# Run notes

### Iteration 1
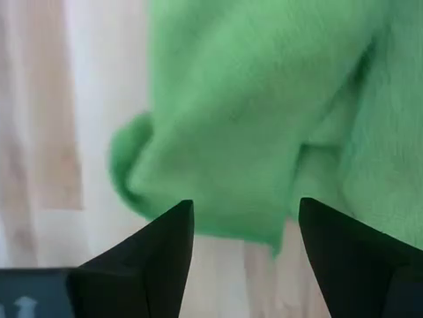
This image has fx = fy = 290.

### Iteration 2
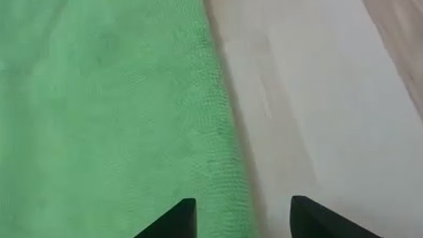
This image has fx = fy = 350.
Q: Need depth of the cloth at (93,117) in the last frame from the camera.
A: 0.205 metres
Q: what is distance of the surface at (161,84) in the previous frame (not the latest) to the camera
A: 0.130 metres
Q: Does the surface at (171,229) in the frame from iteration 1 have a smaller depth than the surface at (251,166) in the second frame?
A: Yes
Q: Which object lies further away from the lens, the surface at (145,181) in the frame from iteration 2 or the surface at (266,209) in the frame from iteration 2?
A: The surface at (145,181) in the frame from iteration 2
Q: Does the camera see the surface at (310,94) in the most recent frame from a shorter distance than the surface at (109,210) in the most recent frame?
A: Yes
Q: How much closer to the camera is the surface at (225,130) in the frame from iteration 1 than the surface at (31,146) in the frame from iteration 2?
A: 0.099 metres
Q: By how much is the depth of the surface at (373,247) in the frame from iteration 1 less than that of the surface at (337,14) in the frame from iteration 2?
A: 0.097 metres
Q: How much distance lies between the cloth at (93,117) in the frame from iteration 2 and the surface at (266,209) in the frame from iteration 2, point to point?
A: 0.118 metres
